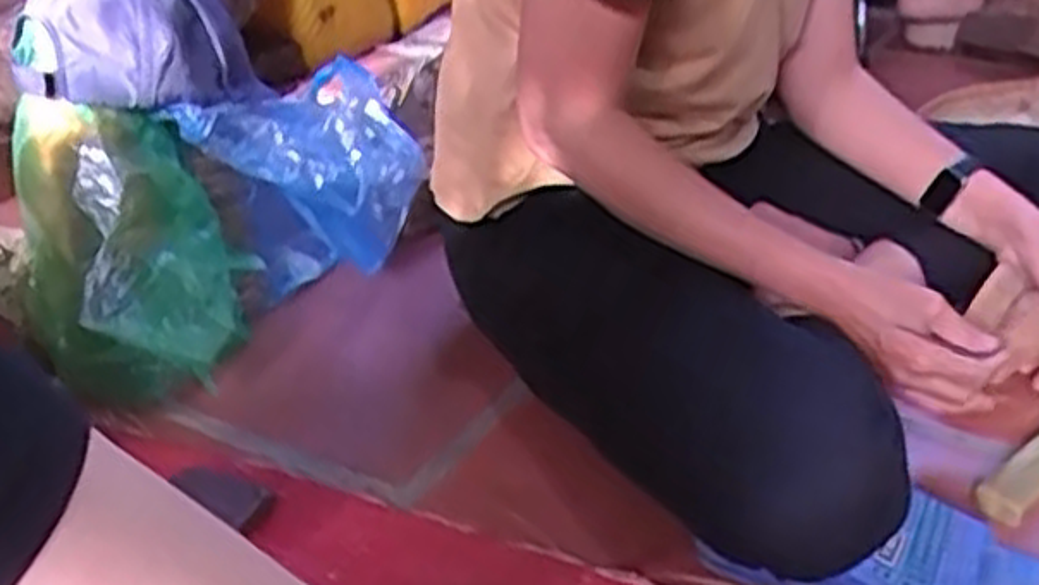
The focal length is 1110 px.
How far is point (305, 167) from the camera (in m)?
0.93
